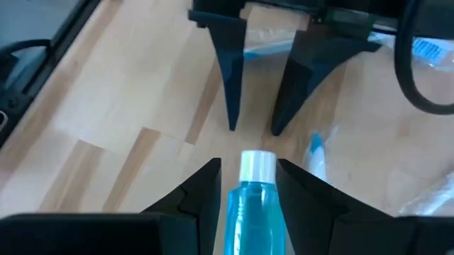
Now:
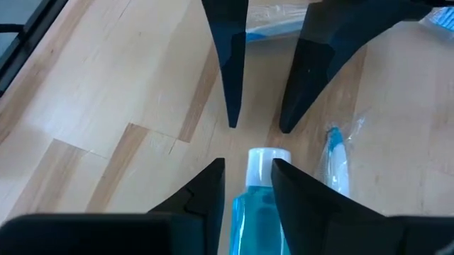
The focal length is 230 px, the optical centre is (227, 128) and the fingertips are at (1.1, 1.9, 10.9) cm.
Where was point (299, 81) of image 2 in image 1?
[286, 95]
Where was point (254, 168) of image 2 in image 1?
[246, 166]
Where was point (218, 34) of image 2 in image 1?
[222, 55]
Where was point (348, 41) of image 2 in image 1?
[324, 64]
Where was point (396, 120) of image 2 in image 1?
[367, 128]
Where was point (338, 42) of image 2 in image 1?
[316, 65]
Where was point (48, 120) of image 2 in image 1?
[73, 124]
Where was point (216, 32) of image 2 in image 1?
[220, 54]
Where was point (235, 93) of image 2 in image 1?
[235, 103]
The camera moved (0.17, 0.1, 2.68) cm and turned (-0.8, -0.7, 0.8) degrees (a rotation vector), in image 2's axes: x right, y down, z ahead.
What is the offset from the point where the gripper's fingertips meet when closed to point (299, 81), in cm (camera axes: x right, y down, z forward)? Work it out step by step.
Same point in image 1: (286, 95)
Lens distortion: small
Corrected for the turn = (286, 95) rotated by (0.8, 0.7, -0.8) degrees = (289, 91)
Parallax in x = 289 - 299 = -10 px
Pixels from centre = 289 - 227 = 62 px
Depth = (focal length × move right - pixels from centre × move ahead) / parallax = (230 × 0.17 - 62 × 2.68) / (-10) = (39.1 - 166.16) / (-10) = -127.06 / (-10) = 12.7 cm
Right of the camera = (x - centre x) × depth / focal length = (299 - 227) × 12.7 / 230 = 4.0 cm
Down from the camera = (y - centre y) × depth / focal length = (81 - 128) × 12.7 / 230 = -2.6 cm
Offset = (right, down, depth) - fingertips = (4.0, -2.6, 12.7) - (1.1, 1.9, 10.9) = (2.9, -4.5, 1.8) cm
Between the fingers? no
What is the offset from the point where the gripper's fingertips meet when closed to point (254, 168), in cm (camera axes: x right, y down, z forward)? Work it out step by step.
Same point in image 1: (246, 166)
Lens distortion: small
Corrected for the turn = (246, 166) rotated by (0.8, 0.7, -0.8) degrees = (249, 162)
Parallax in y = 162 - 168 = -6 px, too small to triangulate
Estimated depth ≈ 11.4 cm
Right of the camera = (x - centre x) × depth / focal length = (254 - 227) × 11.4 / 230 = 1.3 cm
Down from the camera = (y - centre y) × depth / focal length = (168 - 128) × 11.4 / 230 = 2.0 cm
Offset = (right, down, depth) - fingertips = (1.3, 2.0, 11.4) - (1.1, 1.9, 10.9) = (0.2, 0.1, 0.5) cm
Between the fingers? yes
